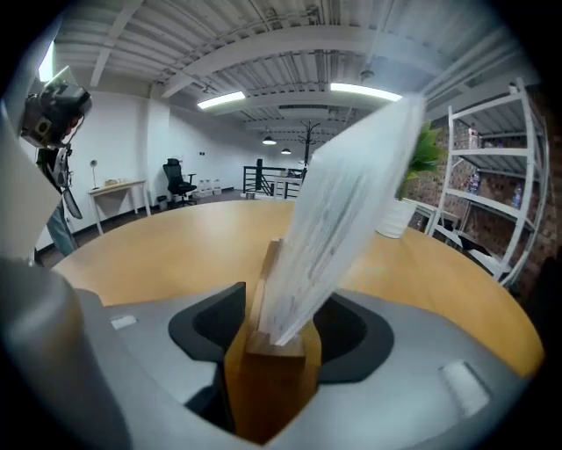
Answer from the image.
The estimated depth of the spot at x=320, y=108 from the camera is 289 cm.
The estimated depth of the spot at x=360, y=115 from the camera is 295 cm.
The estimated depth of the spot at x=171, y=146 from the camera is 265 cm.
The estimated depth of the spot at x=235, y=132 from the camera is 467 cm.
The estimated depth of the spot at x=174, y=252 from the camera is 17 cm.
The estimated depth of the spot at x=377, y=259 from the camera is 20 cm.
